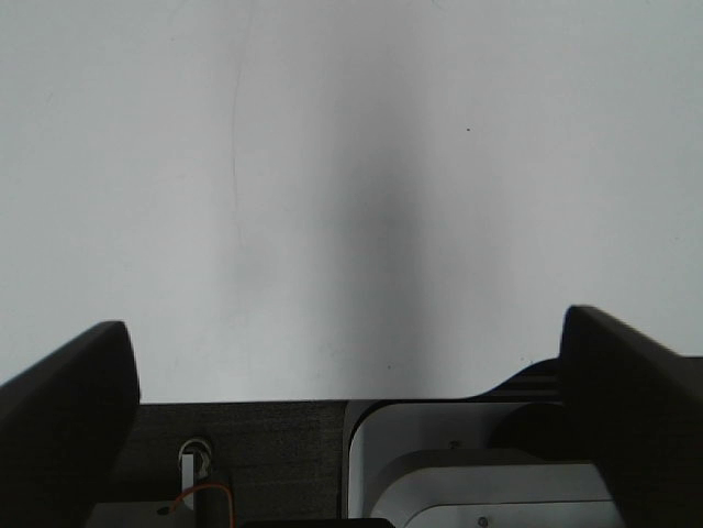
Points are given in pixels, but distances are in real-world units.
the spot at x=291, y=288 distance from the spot at x=558, y=142 = 17.3 cm.
the spot at x=397, y=238 depth from viewpoint = 30.5 cm.
the spot at x=244, y=356 observed depth = 29.8 cm.
the spot at x=558, y=142 distance from lens = 31.2 cm.
